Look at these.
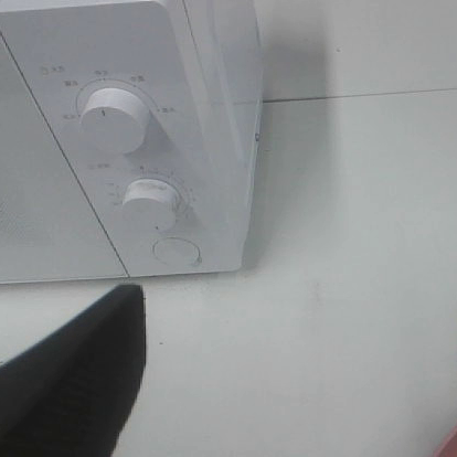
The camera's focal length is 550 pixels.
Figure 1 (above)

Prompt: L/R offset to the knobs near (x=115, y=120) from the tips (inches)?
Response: For the knobs near (x=115, y=120): 4.1in to the left.

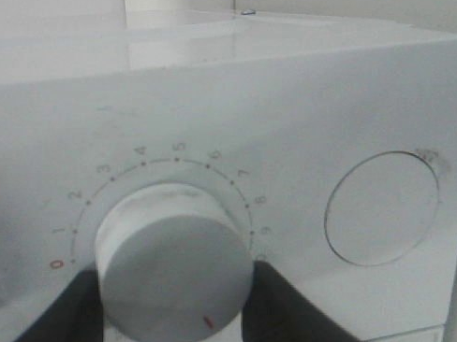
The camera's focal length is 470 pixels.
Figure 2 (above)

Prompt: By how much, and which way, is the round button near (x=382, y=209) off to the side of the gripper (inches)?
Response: From here, 2.4in to the right.

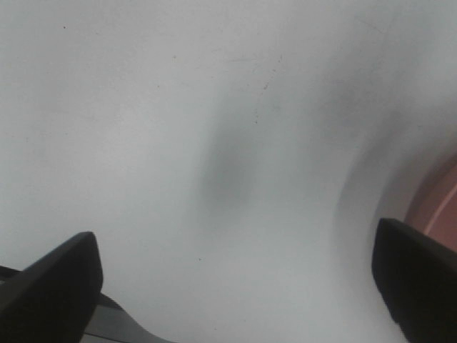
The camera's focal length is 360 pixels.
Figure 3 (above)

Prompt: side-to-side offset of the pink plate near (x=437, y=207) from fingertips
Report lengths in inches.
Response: 5.1in to the right, roughly.

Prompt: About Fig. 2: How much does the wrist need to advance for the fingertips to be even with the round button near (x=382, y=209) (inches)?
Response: The round button near (x=382, y=209): 0.6in.

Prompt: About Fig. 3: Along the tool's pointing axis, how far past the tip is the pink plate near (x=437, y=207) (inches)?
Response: Around 3.6in to go.

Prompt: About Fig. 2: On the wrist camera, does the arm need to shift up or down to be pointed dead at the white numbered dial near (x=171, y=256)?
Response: Camera frame says up.

